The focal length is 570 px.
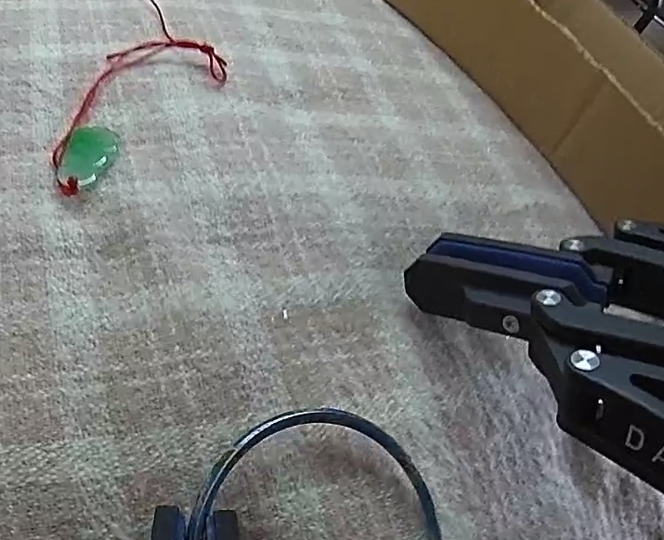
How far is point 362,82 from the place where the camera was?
0.828 feet

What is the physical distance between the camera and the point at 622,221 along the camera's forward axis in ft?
0.594

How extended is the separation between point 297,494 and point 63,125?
137 millimetres

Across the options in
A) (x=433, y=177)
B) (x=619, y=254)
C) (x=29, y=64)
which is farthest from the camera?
(x=433, y=177)

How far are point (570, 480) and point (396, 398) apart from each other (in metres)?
0.074

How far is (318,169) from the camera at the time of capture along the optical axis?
202mm

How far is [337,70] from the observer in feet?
0.822

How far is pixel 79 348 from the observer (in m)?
0.130

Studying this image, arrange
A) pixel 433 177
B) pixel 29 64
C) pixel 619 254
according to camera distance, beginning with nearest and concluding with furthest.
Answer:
pixel 619 254
pixel 29 64
pixel 433 177

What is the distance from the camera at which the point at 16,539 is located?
0.099m

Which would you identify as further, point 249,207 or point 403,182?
point 403,182

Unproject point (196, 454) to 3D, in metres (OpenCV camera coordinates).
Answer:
(-0.031, 0.043, 0.127)

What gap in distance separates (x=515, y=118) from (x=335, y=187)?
144 mm

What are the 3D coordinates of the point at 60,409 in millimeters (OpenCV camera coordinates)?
(-63, 32, 119)

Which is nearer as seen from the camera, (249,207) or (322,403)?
(322,403)

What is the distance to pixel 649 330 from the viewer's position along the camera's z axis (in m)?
0.124

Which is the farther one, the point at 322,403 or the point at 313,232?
the point at 313,232

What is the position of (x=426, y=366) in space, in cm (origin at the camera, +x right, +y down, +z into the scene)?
(2.9, 2.8, 17.2)

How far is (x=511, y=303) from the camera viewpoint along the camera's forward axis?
0.154 metres

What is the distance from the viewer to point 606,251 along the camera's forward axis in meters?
0.165

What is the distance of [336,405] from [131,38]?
0.166m

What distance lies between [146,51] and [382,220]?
0.369ft

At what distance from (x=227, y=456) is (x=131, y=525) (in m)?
0.028
